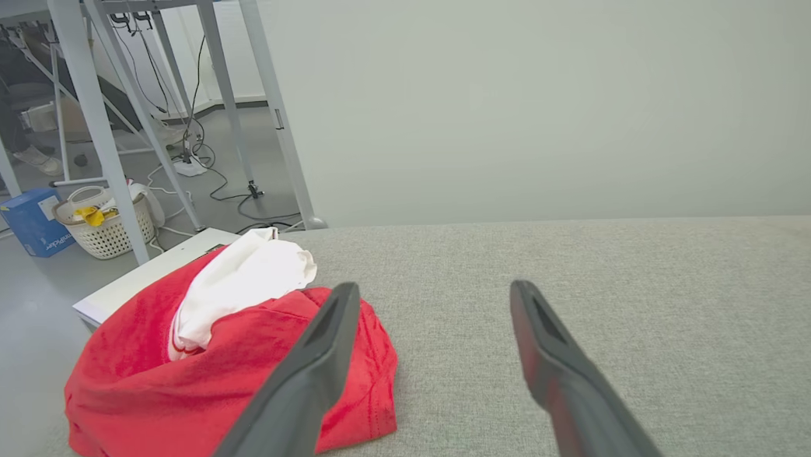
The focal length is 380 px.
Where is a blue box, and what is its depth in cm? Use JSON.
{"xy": [45, 238], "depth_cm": 114.7}
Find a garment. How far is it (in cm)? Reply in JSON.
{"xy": [152, 406], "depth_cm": 21.8}
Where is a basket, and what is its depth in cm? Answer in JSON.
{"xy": [104, 240], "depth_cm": 108.2}
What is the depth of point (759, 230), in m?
0.38
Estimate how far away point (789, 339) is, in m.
0.27
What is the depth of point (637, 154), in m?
0.58
